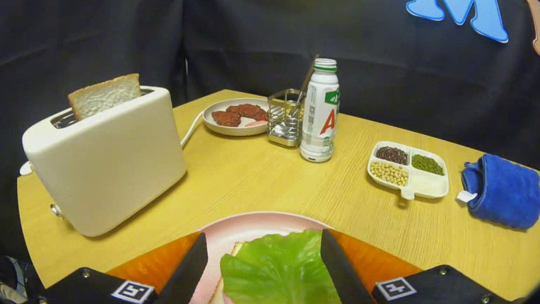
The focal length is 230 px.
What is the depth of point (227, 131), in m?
0.494
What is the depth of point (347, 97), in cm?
66.3
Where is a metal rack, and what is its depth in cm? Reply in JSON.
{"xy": [285, 117], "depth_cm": 45.0}
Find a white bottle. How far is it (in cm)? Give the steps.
Position in the image: (321, 109)
Endpoints: (304, 109), (338, 111)
Apparent span = √((338 − 304)² + (111 − 109)²) = 34 px
Physical span ≈ 5.7 cm
Distance from the camera = focal length × physical span ÷ apparent span = 230 × 5.7 ÷ 34 = 38.6 cm
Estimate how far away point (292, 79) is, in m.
0.719
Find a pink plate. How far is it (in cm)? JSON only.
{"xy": [259, 224], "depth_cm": 26.6}
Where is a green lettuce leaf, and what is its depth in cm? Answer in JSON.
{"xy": [280, 290], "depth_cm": 15.3}
